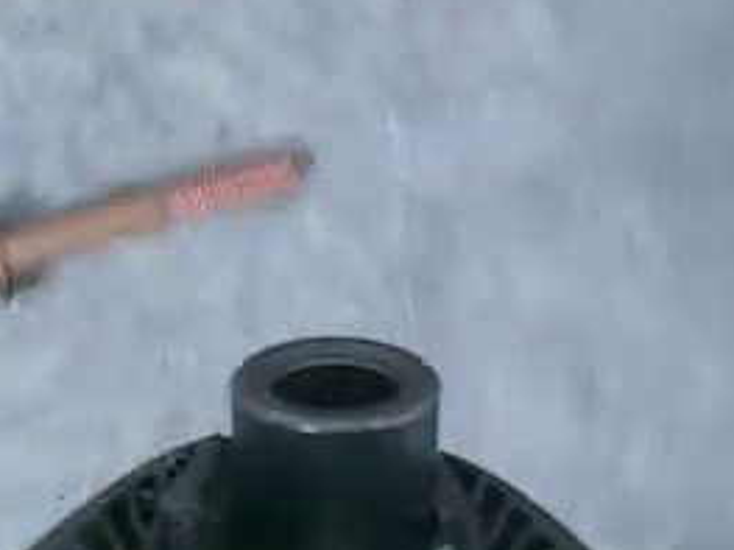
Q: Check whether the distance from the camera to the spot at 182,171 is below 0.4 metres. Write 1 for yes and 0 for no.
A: 1
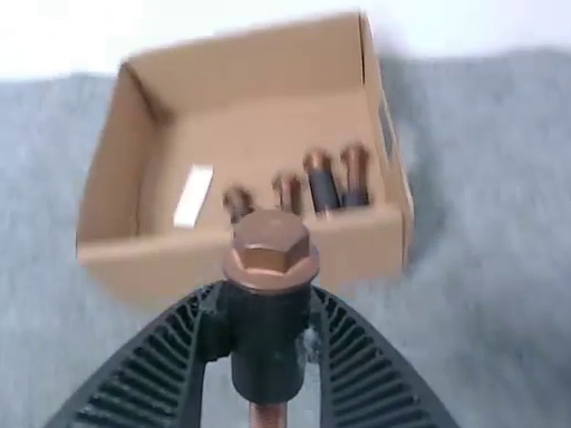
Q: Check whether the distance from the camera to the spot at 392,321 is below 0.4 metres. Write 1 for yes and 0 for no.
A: 1
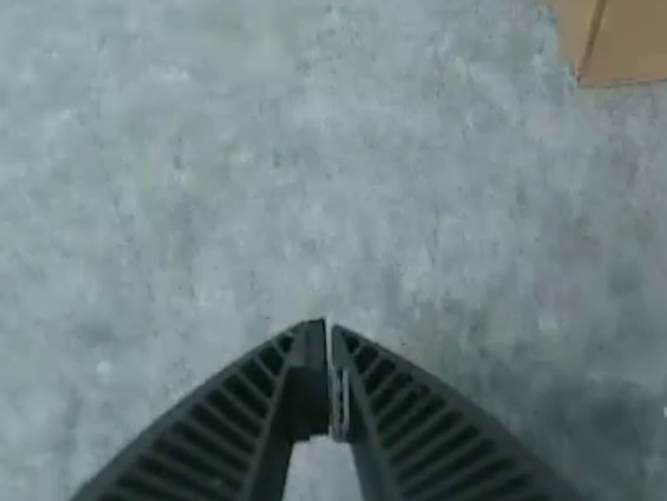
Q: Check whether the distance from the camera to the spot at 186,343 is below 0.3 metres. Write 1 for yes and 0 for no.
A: 1
